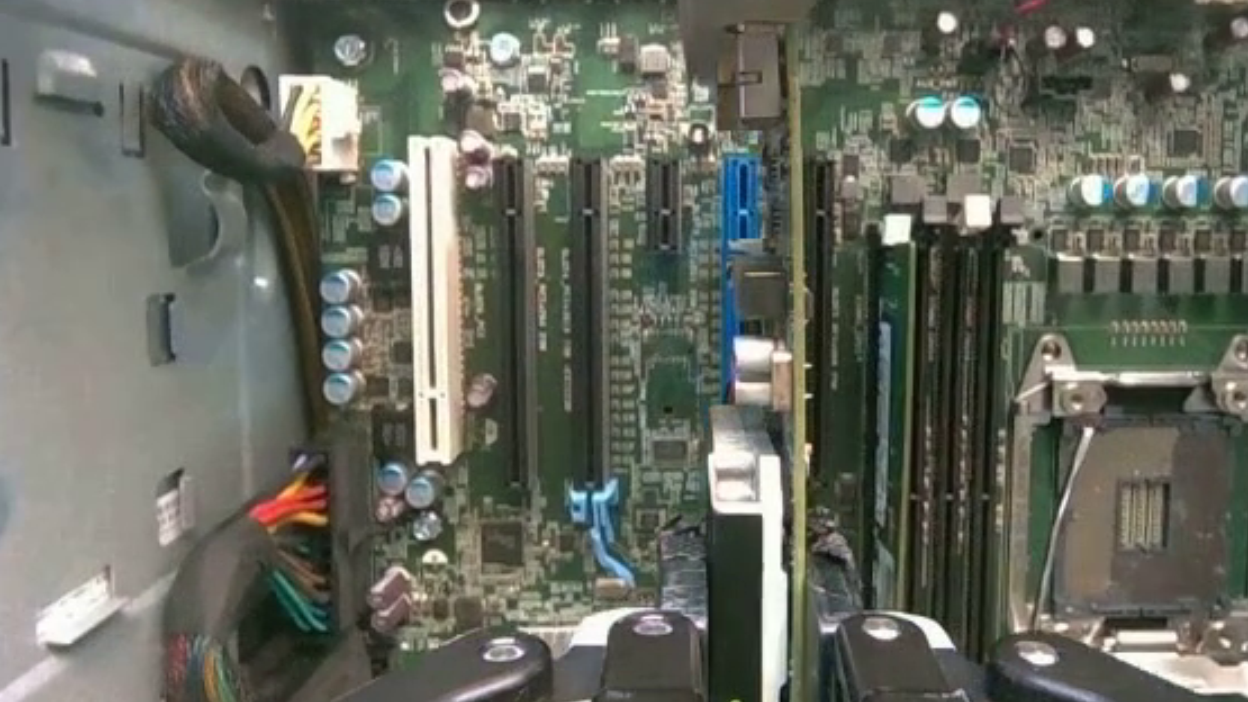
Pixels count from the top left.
The empty CPU socket — depth? 25.2 cm
Not the length, the width: how wide is the empty CPU socket? 4.9 cm
What's the camera's distance to the motherboard? 24.8 cm
